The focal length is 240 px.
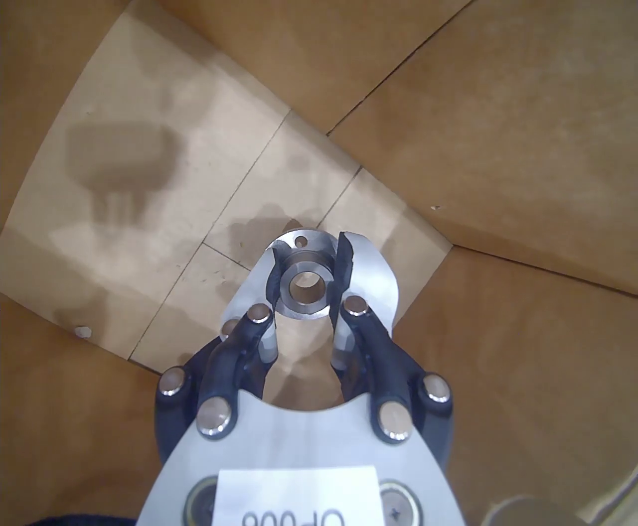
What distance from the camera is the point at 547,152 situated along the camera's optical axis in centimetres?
6.6

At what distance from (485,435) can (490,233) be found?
11.0 centimetres

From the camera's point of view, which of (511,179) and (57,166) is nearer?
(511,179)

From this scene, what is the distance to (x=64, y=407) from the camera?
0.414ft

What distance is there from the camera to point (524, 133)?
0.066m

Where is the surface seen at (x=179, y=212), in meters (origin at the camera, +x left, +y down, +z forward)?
(0.090, -0.031, 0.164)

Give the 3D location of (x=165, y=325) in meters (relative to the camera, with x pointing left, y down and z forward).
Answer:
(0.110, 0.051, 0.181)

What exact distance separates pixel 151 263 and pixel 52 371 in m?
0.086

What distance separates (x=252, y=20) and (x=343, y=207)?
0.384ft

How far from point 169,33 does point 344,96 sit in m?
0.124

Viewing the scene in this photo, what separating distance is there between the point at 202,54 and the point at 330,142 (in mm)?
97

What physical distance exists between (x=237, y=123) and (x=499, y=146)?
0.147m

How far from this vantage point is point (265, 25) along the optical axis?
9.7 cm

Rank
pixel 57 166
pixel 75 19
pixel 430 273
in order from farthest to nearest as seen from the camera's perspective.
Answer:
pixel 430 273 → pixel 57 166 → pixel 75 19

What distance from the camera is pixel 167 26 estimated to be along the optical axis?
137 millimetres

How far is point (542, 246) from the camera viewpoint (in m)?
0.112

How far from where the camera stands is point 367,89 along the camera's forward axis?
0.095m

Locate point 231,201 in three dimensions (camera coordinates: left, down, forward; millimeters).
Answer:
(55, -39, 168)

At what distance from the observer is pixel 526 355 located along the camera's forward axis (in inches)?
4.73

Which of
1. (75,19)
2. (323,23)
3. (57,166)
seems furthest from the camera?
(57,166)

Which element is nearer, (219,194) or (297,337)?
(219,194)

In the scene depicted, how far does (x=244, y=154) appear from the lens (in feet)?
0.531
